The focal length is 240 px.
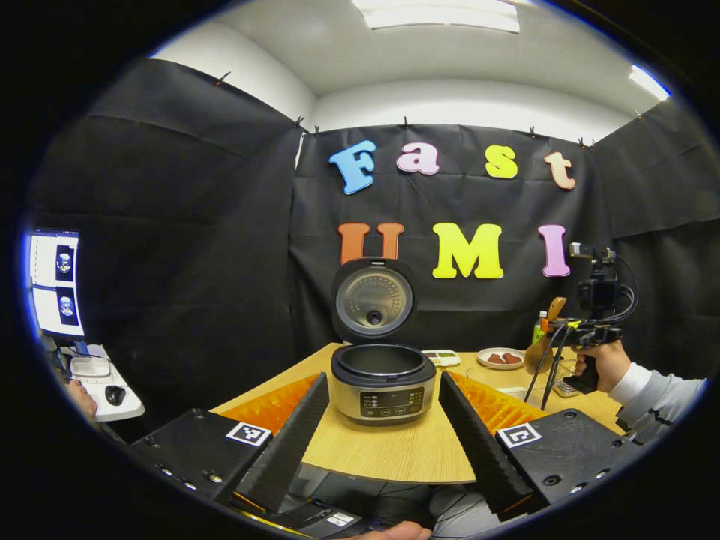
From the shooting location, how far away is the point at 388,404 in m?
0.379

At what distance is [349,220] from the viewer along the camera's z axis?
117.3 cm

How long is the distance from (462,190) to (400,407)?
1071 millimetres

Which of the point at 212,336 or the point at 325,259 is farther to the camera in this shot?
the point at 325,259

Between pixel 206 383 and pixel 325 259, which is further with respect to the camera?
pixel 325 259

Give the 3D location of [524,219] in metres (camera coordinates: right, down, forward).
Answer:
(0.782, -0.283, 0.927)

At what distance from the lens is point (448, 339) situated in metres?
0.977

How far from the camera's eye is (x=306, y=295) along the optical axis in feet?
3.765

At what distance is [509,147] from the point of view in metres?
0.970

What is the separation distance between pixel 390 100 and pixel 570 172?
4.237ft

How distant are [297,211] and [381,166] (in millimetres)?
518

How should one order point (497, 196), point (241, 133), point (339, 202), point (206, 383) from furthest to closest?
point (339, 202)
point (497, 196)
point (241, 133)
point (206, 383)

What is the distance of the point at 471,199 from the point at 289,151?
1.009 metres

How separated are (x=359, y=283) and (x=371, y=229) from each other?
661mm

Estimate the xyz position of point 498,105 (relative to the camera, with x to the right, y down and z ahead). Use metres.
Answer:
(0.865, -1.272, 1.023)

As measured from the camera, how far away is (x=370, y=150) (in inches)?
46.44

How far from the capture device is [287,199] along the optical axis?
3.787 feet

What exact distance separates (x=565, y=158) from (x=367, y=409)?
5.280 feet

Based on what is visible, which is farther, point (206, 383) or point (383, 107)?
point (383, 107)

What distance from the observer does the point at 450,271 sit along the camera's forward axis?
1.022 metres

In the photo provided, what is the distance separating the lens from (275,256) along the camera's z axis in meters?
1.091

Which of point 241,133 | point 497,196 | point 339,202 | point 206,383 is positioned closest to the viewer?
point 206,383

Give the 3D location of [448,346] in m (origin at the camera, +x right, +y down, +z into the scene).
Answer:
(0.392, 0.393, 0.972)
